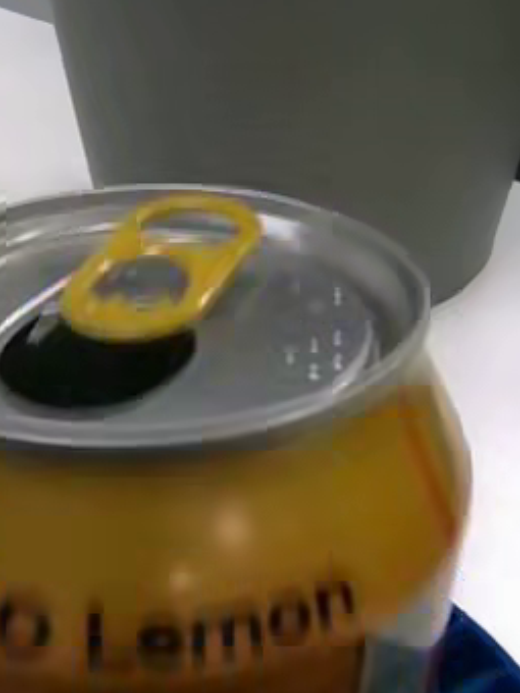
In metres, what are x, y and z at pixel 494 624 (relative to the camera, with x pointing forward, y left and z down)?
(0.196, -0.054, 0.065)

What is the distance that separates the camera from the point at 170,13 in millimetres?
225

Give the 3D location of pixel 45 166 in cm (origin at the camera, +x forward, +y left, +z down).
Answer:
(41.6, 11.4, -9.6)

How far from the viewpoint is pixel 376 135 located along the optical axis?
9.53 inches

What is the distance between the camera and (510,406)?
0.845 feet

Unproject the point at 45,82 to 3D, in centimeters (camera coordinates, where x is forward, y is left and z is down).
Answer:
(52.7, 14.5, -18.0)

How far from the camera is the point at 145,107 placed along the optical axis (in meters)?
0.251

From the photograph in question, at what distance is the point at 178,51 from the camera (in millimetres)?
231

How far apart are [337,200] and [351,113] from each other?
3.0cm

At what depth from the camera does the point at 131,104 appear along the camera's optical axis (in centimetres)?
25.5

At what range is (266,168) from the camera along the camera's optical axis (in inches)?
9.75

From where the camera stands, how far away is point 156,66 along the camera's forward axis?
239 mm

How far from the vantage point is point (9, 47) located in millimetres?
599
